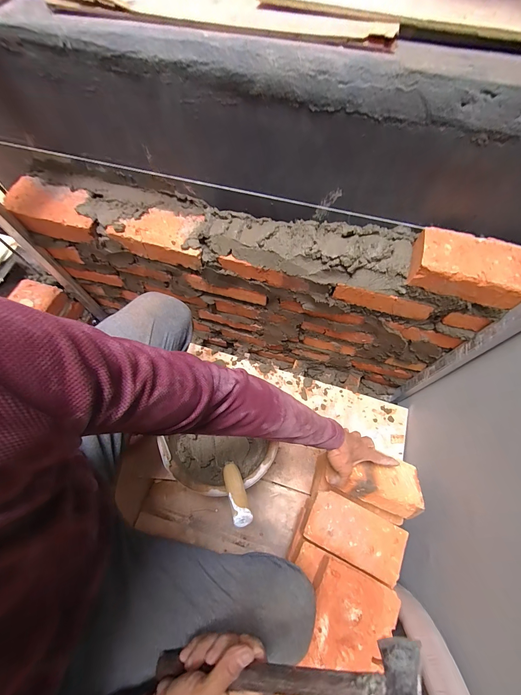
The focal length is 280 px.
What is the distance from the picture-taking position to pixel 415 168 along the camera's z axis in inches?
17.29

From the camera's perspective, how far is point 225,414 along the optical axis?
344 mm

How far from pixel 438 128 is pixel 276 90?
0.22 meters

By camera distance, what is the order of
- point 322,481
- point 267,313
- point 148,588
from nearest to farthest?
point 148,588 < point 322,481 < point 267,313

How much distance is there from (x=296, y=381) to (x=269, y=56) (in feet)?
2.07

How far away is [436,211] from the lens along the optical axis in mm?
482

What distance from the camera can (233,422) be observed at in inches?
14.07

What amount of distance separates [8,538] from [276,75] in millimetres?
552

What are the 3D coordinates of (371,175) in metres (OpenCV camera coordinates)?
(0.179, -0.270, 0.465)

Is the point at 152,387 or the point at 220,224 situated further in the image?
the point at 220,224

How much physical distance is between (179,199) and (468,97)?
1.562 feet

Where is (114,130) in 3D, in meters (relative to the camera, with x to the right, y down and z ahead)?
(-0.245, -0.360, 0.513)

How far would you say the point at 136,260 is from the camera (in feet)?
2.03

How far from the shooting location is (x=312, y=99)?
16.00 inches

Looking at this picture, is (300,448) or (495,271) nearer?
(495,271)

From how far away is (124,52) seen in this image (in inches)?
16.49

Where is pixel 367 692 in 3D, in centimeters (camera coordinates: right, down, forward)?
(9.4, 30.4, 21.0)

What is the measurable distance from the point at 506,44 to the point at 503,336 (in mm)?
393

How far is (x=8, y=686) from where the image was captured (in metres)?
0.15

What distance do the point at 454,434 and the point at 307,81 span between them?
682 mm

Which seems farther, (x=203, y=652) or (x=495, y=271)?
(x=495, y=271)

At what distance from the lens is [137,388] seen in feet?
0.71

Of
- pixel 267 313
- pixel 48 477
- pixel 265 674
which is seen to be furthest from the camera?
pixel 267 313
